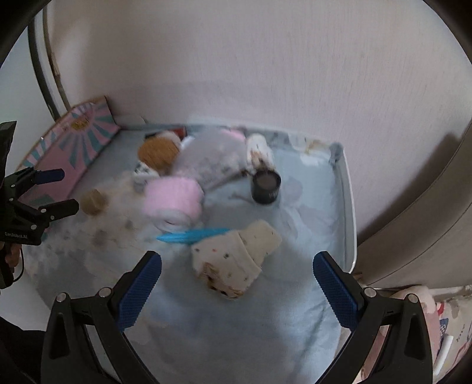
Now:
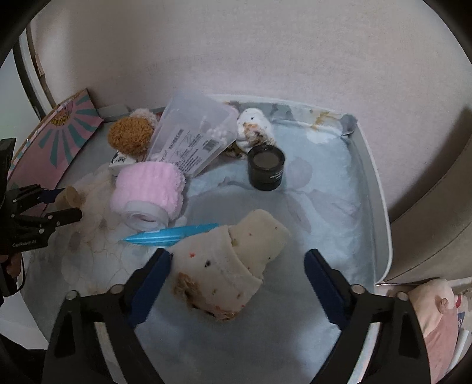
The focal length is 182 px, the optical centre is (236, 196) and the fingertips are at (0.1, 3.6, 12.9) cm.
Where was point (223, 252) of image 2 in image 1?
[237, 248]
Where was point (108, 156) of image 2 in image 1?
[130, 165]
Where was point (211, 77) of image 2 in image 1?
[223, 103]
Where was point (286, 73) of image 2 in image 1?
[287, 106]
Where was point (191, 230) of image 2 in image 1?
[209, 232]
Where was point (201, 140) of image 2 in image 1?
[219, 164]
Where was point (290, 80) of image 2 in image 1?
[290, 111]
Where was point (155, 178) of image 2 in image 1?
[181, 191]
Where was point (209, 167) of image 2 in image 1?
[221, 183]
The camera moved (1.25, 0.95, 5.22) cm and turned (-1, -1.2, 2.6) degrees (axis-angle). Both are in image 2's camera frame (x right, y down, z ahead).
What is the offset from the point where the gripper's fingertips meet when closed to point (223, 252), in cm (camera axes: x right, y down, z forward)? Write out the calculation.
Same point in image 1: (237, 248)
Lens distortion: too large to triangulate
Depth ≈ 10.3 cm
Right of the camera = (x - centre x) * depth / focal length = (223 - 236) * 10.3 / 182 = -0.7 cm
Down from the camera = (y - centre y) * depth / focal length = (252 - 196) * 10.3 / 182 = 3.2 cm
Offset = (right, down, depth) - fingertips = (-0.7, 3.2, 10.3) - (0.1, 3.6, 12.9) = (-0.8, -0.4, -2.6) cm
Between the fingers? maybe
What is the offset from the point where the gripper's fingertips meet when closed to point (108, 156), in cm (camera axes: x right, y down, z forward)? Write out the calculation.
Same point in image 1: (130, 165)
Lens distortion: too large to triangulate
Depth ≈ 23.1 cm
Right of the camera ≈ -20.2 cm
Down from the camera ≈ -6.4 cm
Offset = (right, down, depth) - fingertips = (-20.2, -6.4, 23.1) - (0.1, 3.6, 12.9) = (-20.3, -10.0, 10.2) cm
Between the fingers? no
